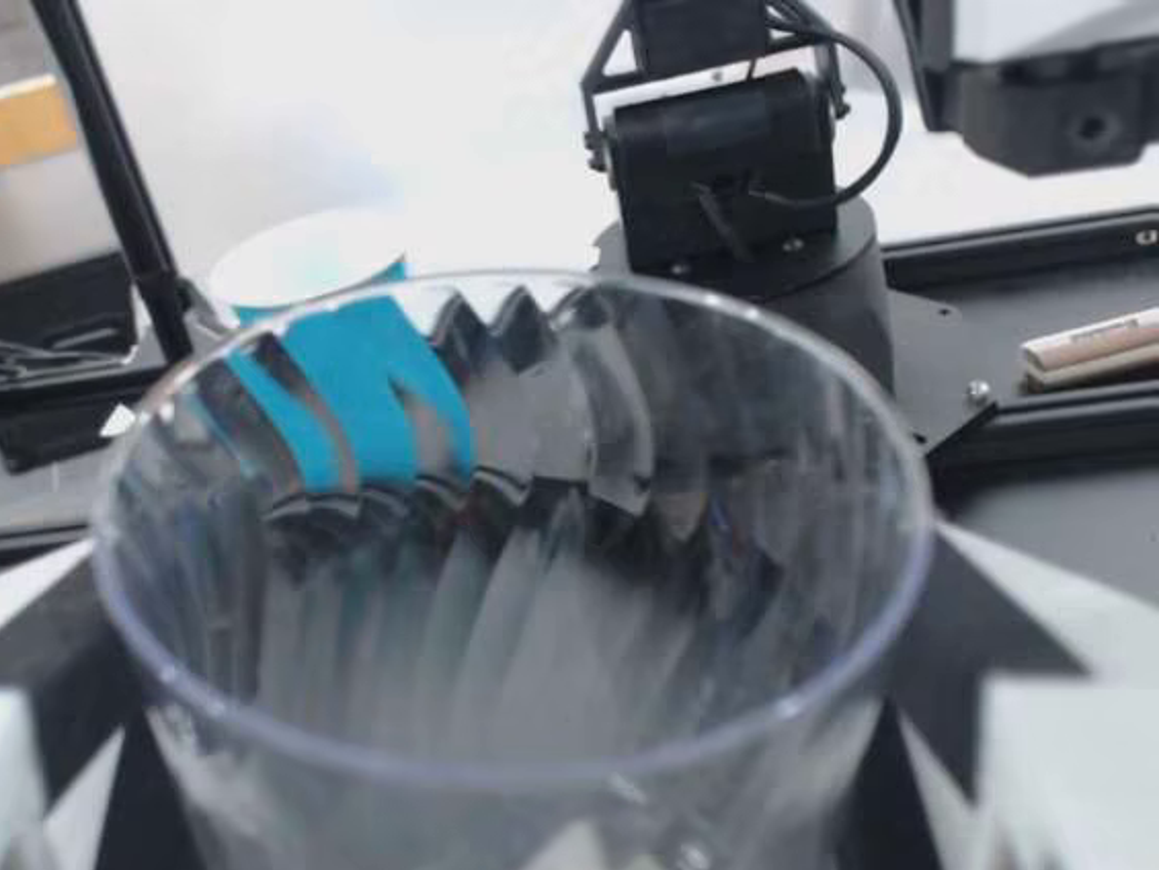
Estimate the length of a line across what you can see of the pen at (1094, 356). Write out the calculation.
Physical size ≈ 2.4 cm
Opposite edges: (1087, 326), (1100, 378)
Apparent size = √((1100 - 1087)² + (378 - 326)²) = 54 px
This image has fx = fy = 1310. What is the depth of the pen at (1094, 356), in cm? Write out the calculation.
Depth = focal length × physical size / apparent size = 1310 × 2.4 / 54 = 58.2 cm
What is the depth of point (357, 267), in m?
0.615
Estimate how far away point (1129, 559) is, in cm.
48.8
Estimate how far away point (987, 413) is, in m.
0.556
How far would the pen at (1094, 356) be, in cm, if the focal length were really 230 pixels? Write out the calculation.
Depth = focal length × physical size / apparent size = 230 × 2.4 / 54 = 10.2 cm
